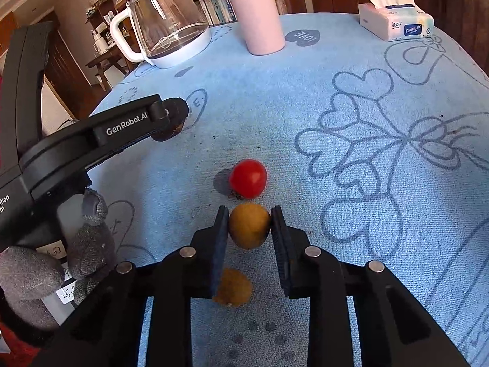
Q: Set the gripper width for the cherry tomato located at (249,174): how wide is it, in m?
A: 0.026 meters.
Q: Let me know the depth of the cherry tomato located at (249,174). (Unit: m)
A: 0.147 meters.
